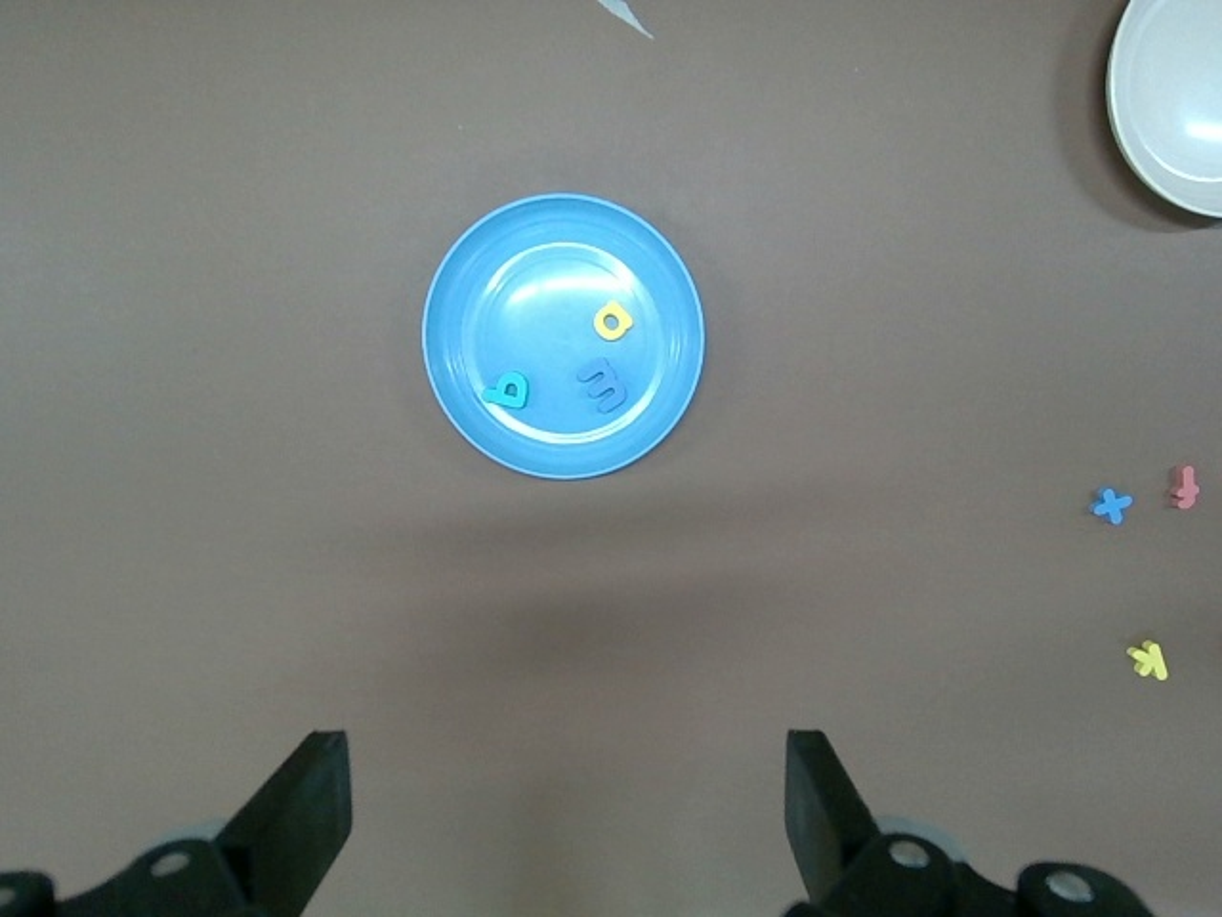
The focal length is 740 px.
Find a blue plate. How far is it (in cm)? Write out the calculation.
Position in the image: (535, 287)
Opposite edges: (564, 193), (564, 480)
Size in the image = 480 - 193 = 287 px
Actual size ≈ 20.0 cm
Depth = focal length × actual size / size in the image = 740 × 20.0 / 287 = 51.6 cm
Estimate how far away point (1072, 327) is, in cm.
55.1
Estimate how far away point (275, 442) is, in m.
0.550
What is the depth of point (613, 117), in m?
0.520
